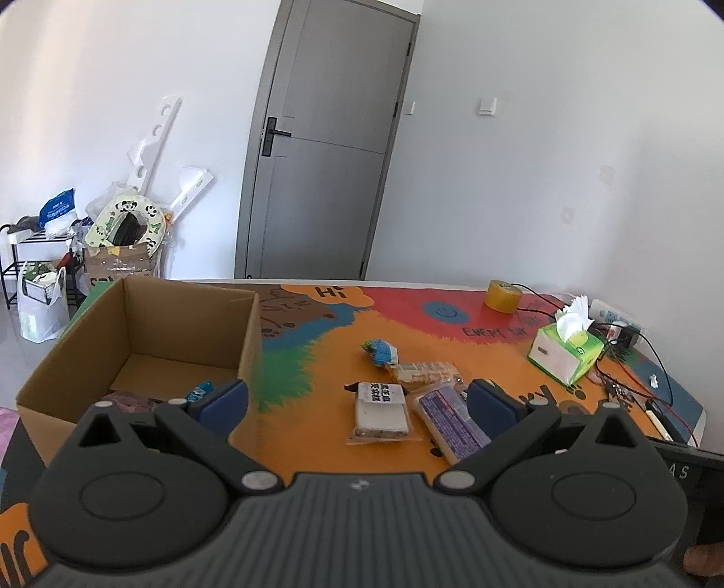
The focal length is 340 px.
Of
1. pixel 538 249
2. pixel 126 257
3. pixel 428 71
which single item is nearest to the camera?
pixel 538 249

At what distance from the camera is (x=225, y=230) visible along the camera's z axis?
1.839 meters

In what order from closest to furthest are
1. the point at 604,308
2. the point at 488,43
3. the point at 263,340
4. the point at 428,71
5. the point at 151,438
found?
the point at 151,438, the point at 263,340, the point at 604,308, the point at 488,43, the point at 428,71

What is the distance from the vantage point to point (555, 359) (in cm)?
47.5

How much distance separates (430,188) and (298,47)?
44.34 inches

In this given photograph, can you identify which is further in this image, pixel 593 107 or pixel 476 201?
pixel 476 201

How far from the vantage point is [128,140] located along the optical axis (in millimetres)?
1368

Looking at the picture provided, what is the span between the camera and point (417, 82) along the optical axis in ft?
5.557

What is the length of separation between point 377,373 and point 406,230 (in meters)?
1.517

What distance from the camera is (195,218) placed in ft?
5.682

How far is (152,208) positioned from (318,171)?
98.9 centimetres

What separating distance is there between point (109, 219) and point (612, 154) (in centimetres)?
201.4

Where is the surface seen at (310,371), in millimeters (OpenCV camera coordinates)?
(-60, 83, 397)

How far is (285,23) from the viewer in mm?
1387

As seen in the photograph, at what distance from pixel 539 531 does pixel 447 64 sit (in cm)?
194.1

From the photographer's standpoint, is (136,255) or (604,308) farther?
(136,255)

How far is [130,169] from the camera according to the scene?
144.5cm

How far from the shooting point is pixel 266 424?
0.306 metres

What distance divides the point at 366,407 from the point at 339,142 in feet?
6.161

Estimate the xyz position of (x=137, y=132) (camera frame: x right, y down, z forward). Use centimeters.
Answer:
(-121.2, -92.4, 136.8)

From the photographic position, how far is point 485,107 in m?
1.211

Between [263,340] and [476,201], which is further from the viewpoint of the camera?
[476,201]

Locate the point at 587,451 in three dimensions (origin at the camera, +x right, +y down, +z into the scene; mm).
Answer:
(53, 35, 60)
